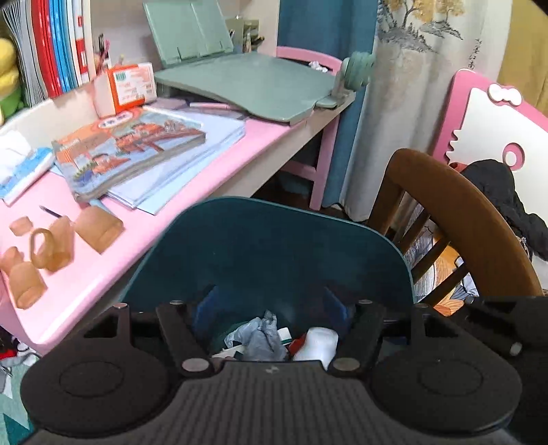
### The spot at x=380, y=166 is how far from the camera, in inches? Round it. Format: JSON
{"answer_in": 41}

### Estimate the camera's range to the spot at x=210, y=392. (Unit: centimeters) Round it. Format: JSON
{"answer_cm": 5}

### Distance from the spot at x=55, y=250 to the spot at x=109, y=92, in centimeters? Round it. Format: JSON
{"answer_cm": 34}

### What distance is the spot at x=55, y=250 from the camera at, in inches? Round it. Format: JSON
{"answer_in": 7}

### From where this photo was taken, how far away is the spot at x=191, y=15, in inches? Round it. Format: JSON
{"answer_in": 21}

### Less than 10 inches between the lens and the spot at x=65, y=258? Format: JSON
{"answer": true}

